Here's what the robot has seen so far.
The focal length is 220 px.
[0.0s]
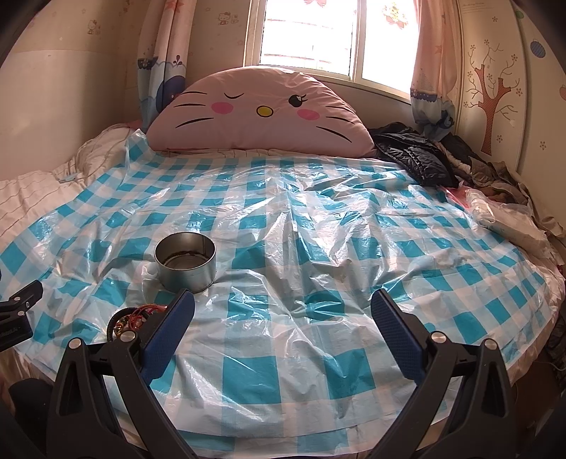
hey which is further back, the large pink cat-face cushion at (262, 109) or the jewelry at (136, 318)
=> The large pink cat-face cushion
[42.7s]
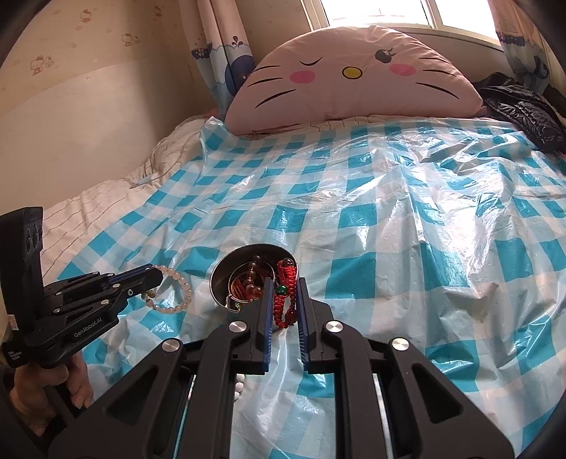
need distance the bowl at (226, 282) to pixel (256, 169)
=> Approximately 43.5 cm
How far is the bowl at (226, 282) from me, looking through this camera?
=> Approximately 25.5 cm
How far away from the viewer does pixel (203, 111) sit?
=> Approximately 112.9 cm
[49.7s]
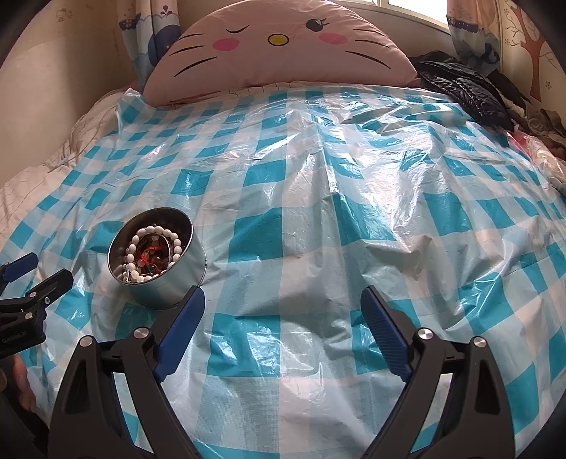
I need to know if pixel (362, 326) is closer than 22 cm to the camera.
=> Yes
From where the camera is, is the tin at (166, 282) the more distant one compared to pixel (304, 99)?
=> No
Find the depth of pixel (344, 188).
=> Approximately 22.2 cm
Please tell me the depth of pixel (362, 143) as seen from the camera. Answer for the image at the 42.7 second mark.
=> Approximately 53.8 cm
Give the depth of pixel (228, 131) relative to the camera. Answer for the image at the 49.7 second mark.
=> Approximately 45.1 cm
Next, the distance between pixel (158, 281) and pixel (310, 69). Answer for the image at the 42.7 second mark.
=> Approximately 86.2 cm
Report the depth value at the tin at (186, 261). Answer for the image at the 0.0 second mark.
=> Approximately 34.9 cm
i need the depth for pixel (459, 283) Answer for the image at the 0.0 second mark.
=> Approximately 29.9 cm
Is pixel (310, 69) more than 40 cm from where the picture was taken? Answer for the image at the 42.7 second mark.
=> Yes
